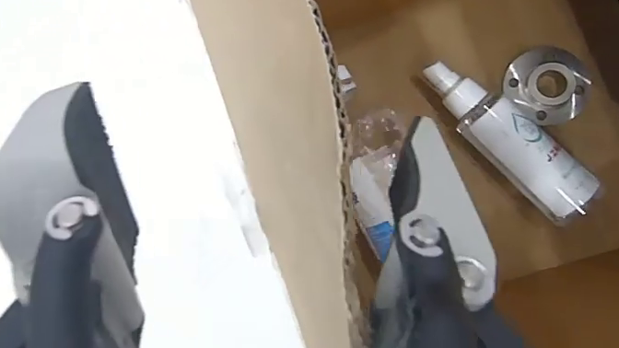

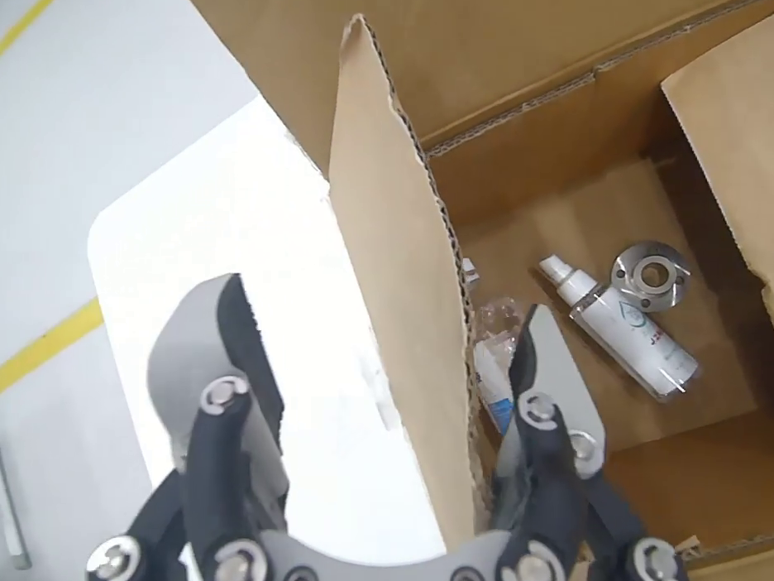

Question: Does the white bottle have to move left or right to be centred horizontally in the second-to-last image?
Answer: left

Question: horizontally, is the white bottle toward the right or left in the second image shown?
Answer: right

